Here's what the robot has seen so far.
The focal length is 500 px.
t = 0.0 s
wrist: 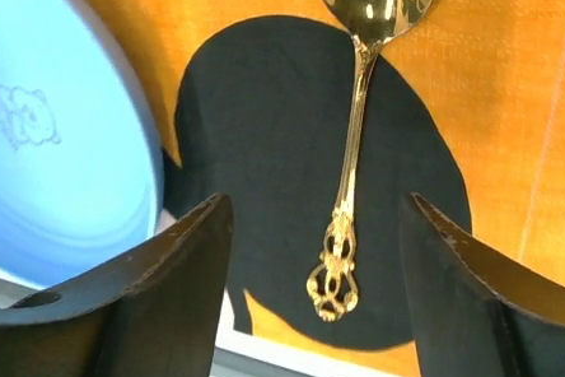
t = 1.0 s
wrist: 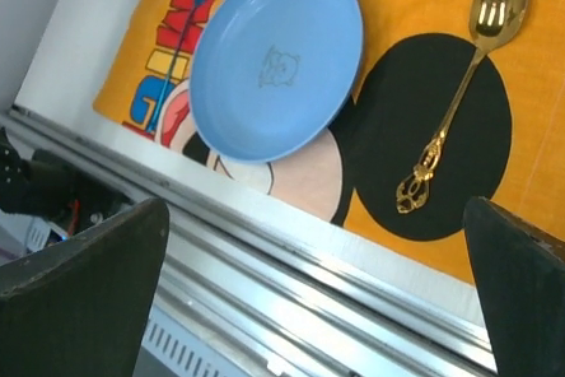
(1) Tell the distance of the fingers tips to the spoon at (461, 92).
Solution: 26.1 cm
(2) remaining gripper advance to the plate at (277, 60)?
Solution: 28.8 cm
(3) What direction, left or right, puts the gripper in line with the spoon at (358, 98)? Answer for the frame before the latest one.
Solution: Right
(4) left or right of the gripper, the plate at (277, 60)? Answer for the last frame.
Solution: Left
